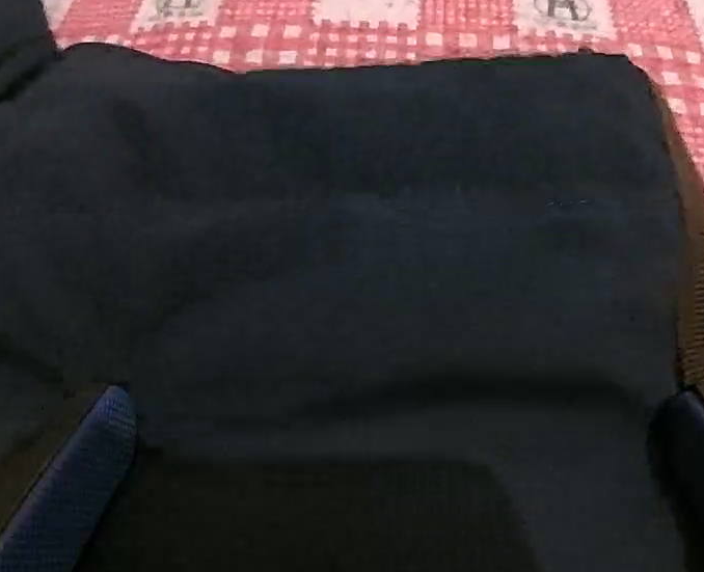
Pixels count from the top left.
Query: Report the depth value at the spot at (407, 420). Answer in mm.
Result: Looks like 140 mm.
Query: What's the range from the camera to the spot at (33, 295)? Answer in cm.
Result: That's 15.4 cm.
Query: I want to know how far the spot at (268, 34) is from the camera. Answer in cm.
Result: Depth: 23.5 cm.
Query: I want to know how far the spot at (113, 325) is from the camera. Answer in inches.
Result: About 6.0 in from the camera.
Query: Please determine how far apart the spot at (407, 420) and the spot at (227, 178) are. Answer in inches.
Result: Around 3.1 in, point to point.
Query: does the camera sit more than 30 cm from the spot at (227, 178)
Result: No
